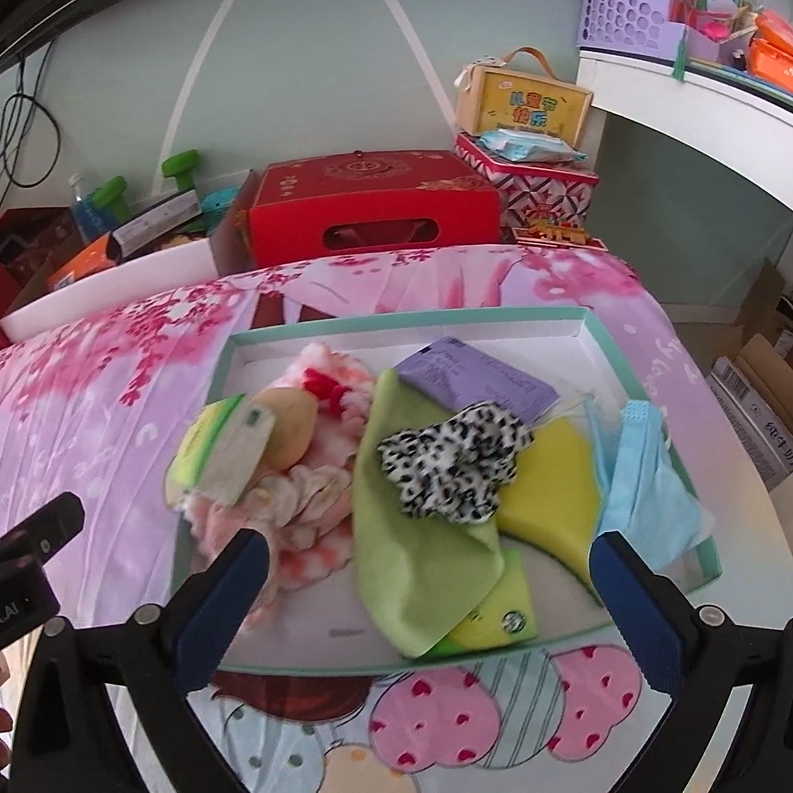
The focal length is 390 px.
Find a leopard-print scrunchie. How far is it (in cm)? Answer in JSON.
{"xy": [456, 466], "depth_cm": 16.4}
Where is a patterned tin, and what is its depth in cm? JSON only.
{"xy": [526, 177], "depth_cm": 48.6}
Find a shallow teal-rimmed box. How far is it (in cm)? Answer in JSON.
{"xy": [607, 347], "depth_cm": 27.4}
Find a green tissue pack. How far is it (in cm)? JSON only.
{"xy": [217, 448], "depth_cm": 14.3}
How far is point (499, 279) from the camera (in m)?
0.360
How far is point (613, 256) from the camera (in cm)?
41.9
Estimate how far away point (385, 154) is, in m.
0.547
